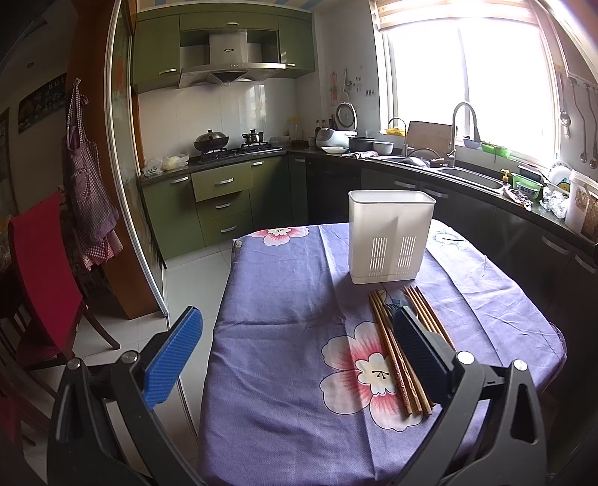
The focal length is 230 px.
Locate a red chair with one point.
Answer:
(41, 269)

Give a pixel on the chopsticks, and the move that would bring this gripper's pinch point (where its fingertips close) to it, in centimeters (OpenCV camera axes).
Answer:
(392,355), offset (12.8, 11.2, 13.1)

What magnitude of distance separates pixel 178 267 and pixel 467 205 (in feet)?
6.754

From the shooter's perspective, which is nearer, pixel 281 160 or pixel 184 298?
pixel 184 298

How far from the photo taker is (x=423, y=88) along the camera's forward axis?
124.7 centimetres

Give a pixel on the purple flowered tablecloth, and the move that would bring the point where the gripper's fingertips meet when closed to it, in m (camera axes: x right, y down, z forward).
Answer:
(277, 329), offset (-0.030, 0.090, 0.195)

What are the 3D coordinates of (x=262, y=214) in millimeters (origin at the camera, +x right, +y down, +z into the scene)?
(-312, -277, 2052)

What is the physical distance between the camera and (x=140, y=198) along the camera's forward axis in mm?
1437

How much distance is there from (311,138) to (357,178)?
1204 millimetres

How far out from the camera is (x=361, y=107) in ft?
5.525

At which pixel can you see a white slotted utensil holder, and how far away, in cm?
(390, 236), 35.0 cm

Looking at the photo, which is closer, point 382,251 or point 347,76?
point 382,251

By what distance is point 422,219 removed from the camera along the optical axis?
0.333m

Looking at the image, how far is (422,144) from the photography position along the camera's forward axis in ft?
4.253

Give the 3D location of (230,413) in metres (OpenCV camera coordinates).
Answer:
(-0.077, 0.194, 0.206)

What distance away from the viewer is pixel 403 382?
0.736 feet

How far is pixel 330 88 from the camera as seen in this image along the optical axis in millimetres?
1876

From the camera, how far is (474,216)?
0.744 metres

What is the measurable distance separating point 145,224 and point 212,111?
4.233ft

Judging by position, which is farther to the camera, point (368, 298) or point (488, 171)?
point (488, 171)

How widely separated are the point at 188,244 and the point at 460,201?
6.292 ft
